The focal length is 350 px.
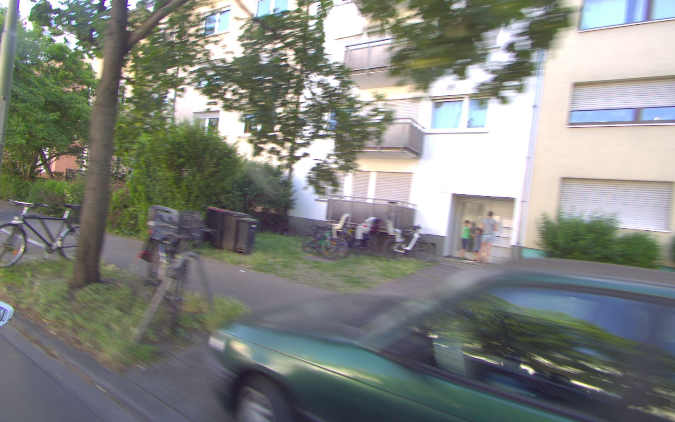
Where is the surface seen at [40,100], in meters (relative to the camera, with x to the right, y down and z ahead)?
(-11.78, -4.54, 13.67)

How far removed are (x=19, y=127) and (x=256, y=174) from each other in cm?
917

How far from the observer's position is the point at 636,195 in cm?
970

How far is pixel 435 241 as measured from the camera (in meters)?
12.5

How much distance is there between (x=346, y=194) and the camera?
14.5 metres

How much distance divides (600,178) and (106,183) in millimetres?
11882

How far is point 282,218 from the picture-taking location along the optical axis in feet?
53.0

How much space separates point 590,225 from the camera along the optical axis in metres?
9.23

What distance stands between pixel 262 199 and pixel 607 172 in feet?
36.8

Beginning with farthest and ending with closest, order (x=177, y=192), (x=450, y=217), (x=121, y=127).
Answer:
1. (x=450, y=217)
2. (x=177, y=192)
3. (x=121, y=127)

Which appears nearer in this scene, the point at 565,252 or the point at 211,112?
the point at 211,112

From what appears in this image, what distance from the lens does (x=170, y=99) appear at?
5.46 m

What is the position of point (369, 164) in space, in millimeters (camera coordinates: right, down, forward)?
(1239, -2185, 13972)

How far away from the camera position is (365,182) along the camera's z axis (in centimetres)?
1412

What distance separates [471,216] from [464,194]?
13.9ft

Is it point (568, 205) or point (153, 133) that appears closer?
point (153, 133)

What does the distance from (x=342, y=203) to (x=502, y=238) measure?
229 inches

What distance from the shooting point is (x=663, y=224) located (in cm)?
936

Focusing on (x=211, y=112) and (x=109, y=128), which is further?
(x=211, y=112)

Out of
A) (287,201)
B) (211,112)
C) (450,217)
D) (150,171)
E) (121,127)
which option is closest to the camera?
(211,112)

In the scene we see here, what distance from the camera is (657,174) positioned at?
30.5 ft

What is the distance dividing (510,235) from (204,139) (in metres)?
10.4

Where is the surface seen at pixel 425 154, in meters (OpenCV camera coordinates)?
(3.20, -2.33, 12.79)
